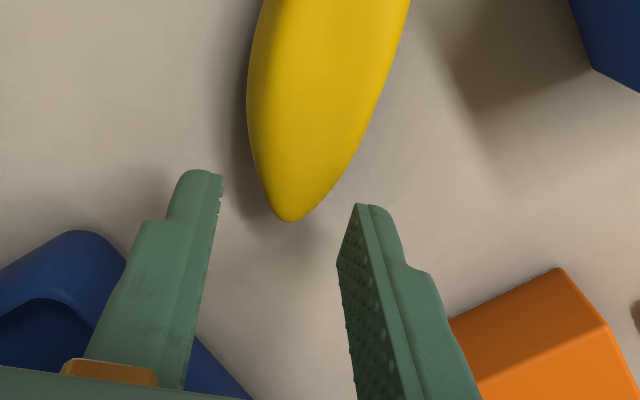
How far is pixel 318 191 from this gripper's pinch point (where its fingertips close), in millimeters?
12

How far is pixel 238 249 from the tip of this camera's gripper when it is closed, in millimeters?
38

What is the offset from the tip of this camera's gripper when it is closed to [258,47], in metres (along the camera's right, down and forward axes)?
(-0.005, -0.042, -0.014)

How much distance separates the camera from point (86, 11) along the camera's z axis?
0.149 metres

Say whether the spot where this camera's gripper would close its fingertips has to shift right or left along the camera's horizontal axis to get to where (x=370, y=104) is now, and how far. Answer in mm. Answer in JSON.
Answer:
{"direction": "right", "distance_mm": 22}

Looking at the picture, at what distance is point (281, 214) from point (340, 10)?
2.22 inches

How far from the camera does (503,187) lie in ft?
0.592

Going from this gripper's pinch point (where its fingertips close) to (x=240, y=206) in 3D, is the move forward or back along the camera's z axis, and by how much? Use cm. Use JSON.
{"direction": "forward", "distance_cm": 2.6}

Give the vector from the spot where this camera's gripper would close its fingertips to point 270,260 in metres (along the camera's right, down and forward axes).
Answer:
(-0.006, 0.015, 0.035)

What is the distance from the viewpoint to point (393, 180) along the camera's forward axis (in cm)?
17.7

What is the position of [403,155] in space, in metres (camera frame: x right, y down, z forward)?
(0.026, -0.014, 0.173)

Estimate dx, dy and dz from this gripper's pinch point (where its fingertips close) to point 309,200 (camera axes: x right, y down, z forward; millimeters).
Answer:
(7, -5, 0)

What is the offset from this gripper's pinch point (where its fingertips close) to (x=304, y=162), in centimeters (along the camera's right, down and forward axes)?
(0.6, -1.5, -0.7)

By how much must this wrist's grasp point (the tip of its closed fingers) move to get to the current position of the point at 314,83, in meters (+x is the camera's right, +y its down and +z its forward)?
(0.009, -0.033, -0.017)

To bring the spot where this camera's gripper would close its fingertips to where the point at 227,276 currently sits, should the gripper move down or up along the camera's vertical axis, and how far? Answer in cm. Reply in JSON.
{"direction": "down", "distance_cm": 2.0}

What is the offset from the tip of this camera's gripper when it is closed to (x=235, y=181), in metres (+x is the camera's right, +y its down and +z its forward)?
(-0.016, -0.011, 0.022)

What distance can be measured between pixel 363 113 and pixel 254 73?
0.029 meters

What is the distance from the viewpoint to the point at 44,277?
0.150 metres

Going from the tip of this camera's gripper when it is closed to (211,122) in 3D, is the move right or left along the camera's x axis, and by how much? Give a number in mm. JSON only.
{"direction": "left", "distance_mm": 21}

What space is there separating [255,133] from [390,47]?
4.0 centimetres
